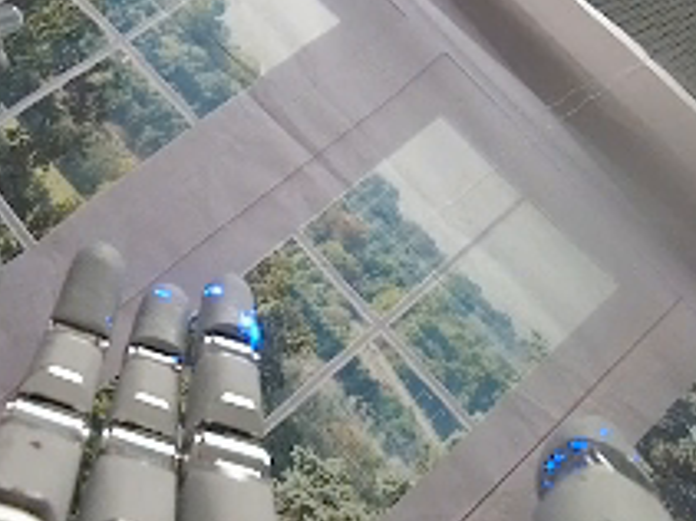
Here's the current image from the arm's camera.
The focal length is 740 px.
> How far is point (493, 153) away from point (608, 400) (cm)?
Approx. 24.7 cm.
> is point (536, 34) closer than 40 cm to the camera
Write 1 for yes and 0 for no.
0
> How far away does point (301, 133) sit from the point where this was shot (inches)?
Approx. 29.6 in.
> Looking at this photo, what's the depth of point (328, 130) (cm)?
Approx. 75.7 cm.
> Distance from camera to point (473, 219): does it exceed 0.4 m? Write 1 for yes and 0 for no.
1
